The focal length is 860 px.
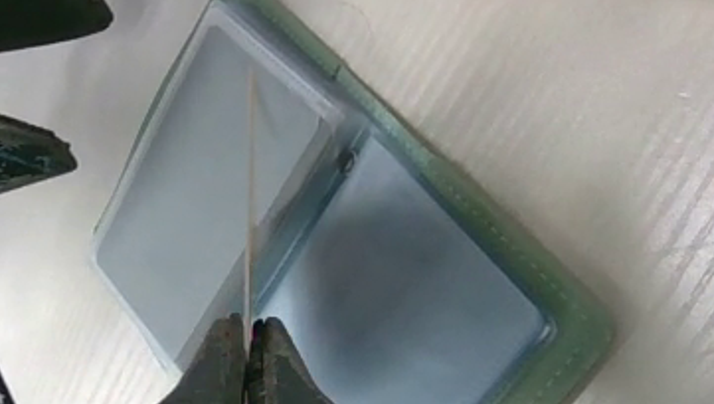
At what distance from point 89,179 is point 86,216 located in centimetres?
1.4

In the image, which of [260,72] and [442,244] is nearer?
[442,244]

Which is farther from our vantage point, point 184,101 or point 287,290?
point 184,101

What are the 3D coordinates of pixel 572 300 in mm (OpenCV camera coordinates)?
(42, 19, 173)

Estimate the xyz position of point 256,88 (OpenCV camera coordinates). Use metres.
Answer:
(-0.027, -0.030, 0.228)

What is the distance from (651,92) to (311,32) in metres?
0.100

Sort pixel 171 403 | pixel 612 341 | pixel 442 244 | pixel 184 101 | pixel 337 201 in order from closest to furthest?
pixel 171 403
pixel 612 341
pixel 442 244
pixel 337 201
pixel 184 101

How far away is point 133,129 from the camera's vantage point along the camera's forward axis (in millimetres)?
296

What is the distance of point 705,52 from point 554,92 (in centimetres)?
3.0

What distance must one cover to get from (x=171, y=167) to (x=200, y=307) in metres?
0.043

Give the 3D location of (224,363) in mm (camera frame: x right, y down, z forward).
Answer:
(-18, 22, 116)

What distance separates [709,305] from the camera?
15.8 cm

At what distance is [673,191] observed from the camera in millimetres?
166

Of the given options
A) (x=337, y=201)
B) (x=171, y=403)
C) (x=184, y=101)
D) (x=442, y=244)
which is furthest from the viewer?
(x=184, y=101)

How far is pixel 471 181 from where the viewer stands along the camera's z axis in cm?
19.6

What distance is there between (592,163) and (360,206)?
55 mm

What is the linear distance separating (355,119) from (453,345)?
0.061 m

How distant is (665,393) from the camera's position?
0.161 meters

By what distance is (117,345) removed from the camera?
0.934 feet

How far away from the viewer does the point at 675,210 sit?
165 mm

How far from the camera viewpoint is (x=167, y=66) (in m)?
0.286

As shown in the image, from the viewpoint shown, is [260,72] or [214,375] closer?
[214,375]

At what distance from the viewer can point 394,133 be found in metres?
0.209
